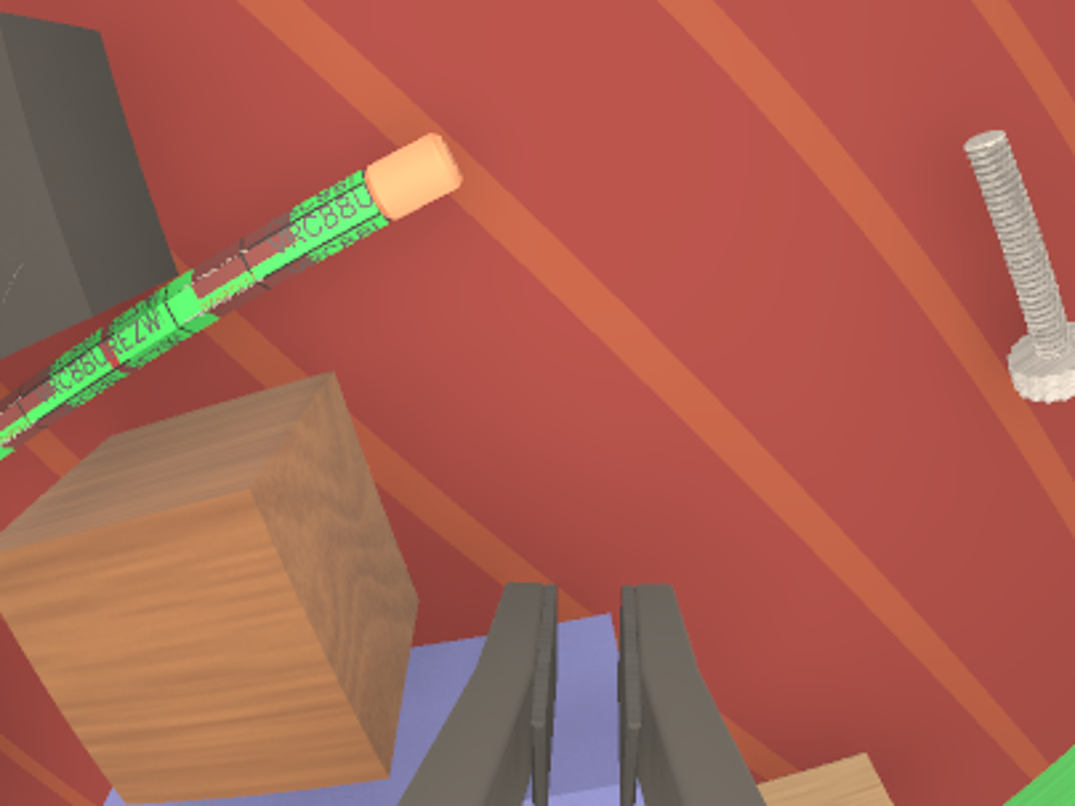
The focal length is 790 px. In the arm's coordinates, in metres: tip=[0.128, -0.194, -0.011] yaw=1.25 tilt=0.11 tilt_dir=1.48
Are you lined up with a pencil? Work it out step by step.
Pencil: pixel (206, 299)
Spot straight below the gripper: (577, 564)
Gap right in the picture ≈ -0.060 m
Gap up in the picture ≈ 0.053 m
Picture right, in the arm's axes = (cos(yaw), sin(yaw)) = (cos(1.25), sin(1.25)) = (0.315, 0.949)
Picture up, in the arm's axes = (-sin(yaw), cos(yaw)) = (-0.949, 0.315)
Move = gap right · picture right + gap up · picture up = -0.060 · (0.315, 0.949) + 0.053 · (-0.949, 0.315) = (-0.069, -0.040) m
Target = tip + move = (0.128, -0.194) + (-0.069, -0.040) = (0.059, -0.234) m
Distance to move = √((-0.069)² + (-0.040)²) = 0.080 m
Lined up (within 0.02 m)? 0.080 ≥ 0.02, so no
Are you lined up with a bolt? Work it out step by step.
Bolt: pixel (1052, 347)
Spot straight below the gripper: (577, 564)
Gap right in the picture ≈ 0.084 m
Gap up in the picture ≈ 0.045 m
Picture right, in the arm's axes = (cos(yaw), sin(yaw)) = (cos(1.25), sin(1.25)) = (0.315, 0.949)
Picture up, in the arm's axes = (-sin(yaw), cos(yaw)) = (-0.949, 0.315)
Move = gap right · picture right + gap up · picture up = 0.084 · (0.315, 0.949) + 0.045 · (-0.949, 0.315) = (-0.016, 0.094) m
Target = tip + move = (0.128, -0.194) + (-0.016, 0.094) = (0.112, -0.100) m
Distance to move = √((-0.016)² + 0.094²) = 0.095 m
Lined up (within 0.02 m)? 0.095 ≥ 0.02, so no
